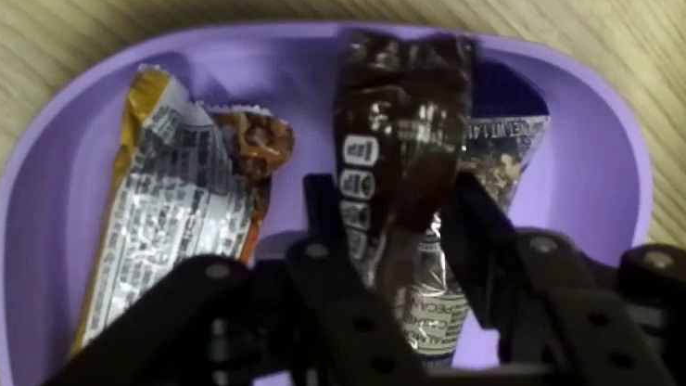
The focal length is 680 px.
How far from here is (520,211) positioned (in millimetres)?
230

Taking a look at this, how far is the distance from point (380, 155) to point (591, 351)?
67 mm

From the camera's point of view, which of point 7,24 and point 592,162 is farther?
point 592,162

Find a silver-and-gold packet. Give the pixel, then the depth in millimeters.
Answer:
(172, 219), 172 millimeters

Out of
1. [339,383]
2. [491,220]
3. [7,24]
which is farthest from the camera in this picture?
[7,24]

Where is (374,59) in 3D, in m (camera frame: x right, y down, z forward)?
(0.007, -0.030, 0.151)

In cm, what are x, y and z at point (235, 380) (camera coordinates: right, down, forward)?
(-1.9, 3.2, 11.7)

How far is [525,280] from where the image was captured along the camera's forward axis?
11.9 cm

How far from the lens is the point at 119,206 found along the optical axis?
0.553 ft

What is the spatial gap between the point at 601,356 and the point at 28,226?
14.5 centimetres

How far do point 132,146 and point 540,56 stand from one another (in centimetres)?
10.4

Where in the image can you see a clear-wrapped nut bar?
(500, 139)

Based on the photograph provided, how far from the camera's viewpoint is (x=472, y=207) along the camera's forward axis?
0.148 meters

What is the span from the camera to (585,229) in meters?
0.224

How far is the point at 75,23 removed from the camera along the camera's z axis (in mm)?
171

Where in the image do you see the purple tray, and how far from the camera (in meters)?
[26,189], 0.166 meters

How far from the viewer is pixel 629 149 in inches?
7.63

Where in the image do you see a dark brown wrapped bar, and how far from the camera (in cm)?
[406,122], 14.7 cm

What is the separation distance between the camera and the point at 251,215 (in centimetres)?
17.7

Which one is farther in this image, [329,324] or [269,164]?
[269,164]

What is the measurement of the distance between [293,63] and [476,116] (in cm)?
5.3
